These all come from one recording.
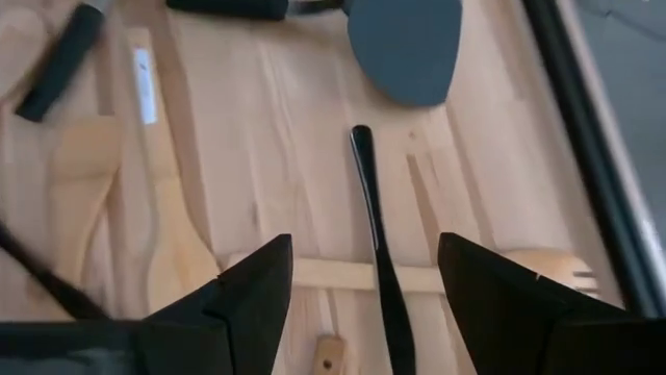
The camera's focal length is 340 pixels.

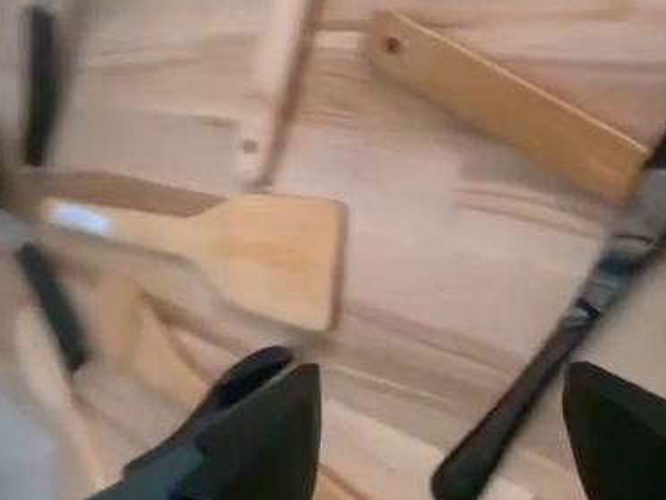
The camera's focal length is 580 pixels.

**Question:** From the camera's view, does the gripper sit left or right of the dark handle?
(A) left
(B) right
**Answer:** (A) left

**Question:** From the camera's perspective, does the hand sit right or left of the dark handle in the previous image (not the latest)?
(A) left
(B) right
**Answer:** (B) right

